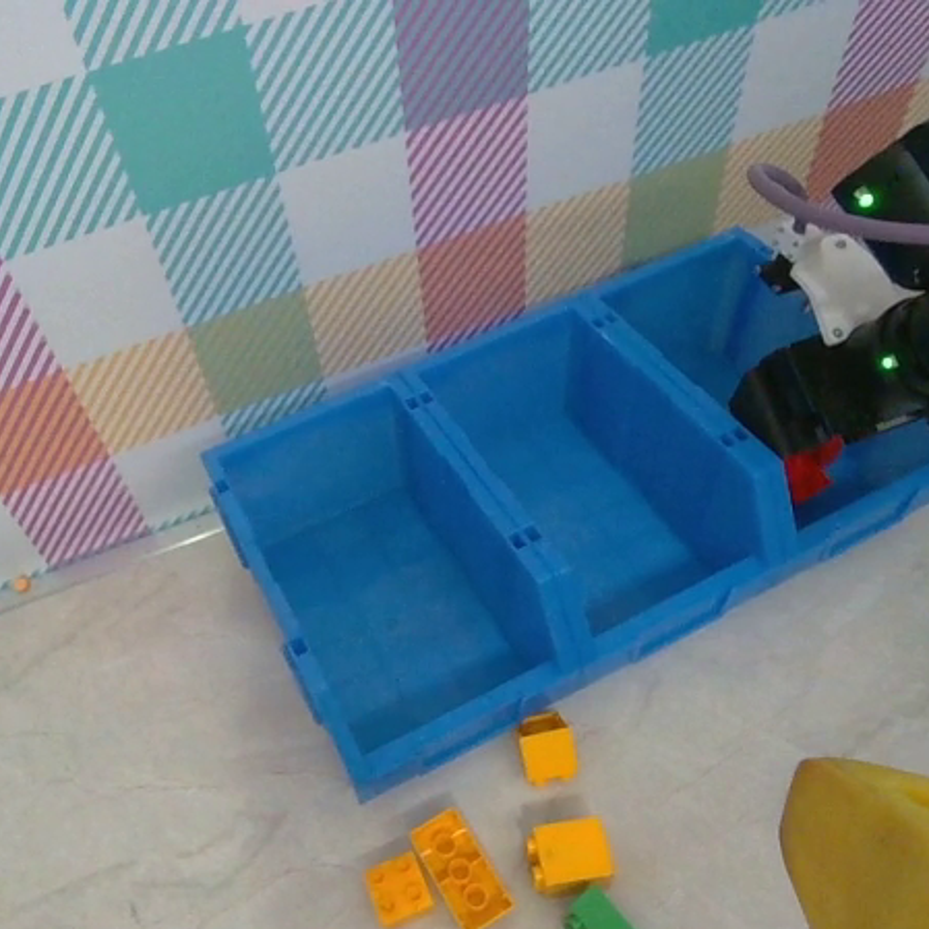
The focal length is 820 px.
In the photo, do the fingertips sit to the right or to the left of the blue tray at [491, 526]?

left

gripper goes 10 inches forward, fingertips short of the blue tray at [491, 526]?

yes

